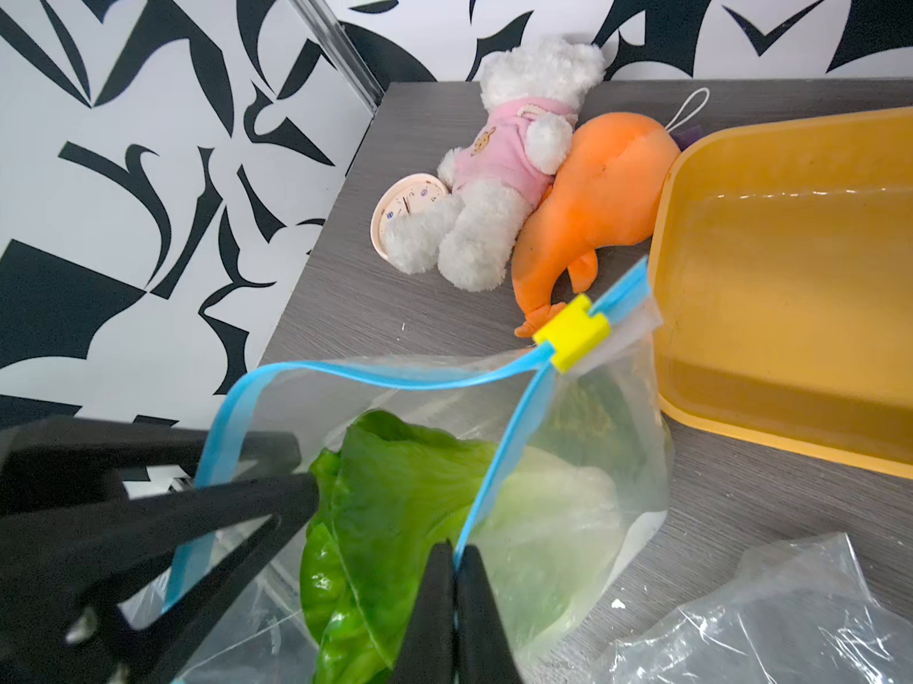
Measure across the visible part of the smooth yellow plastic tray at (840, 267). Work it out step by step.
True span ≈ 24.2 cm
Edge pixels: (841, 115), (841, 461)
Span in pixels = 461 − 115 = 346 px
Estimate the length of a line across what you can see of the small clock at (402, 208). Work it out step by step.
True span ≈ 11.8 cm
Edge pixels: (372, 242), (432, 175)
Span in pixels = √((432 − 372)² + (242 − 175)²) = 90 px
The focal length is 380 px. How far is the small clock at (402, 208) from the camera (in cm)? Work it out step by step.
Distance from the camera = focal length × true span / span in pixels = 380 × 11.8 / 90 = 49.8 cm
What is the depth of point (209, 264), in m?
0.588
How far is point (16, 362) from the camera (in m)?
0.450
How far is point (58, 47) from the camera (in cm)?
41.1
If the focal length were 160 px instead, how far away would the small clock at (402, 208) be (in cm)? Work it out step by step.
Distance from the camera = focal length × true span / span in pixels = 160 × 11.8 / 90 = 21.0 cm
